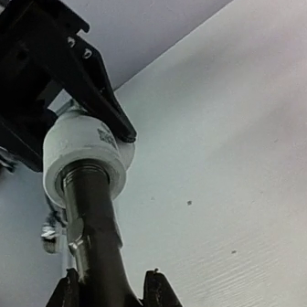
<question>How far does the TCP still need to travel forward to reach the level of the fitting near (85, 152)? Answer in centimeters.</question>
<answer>Looks like 5.2 cm.</answer>
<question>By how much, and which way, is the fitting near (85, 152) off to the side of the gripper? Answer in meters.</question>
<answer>From here, 0.013 m left.</answer>
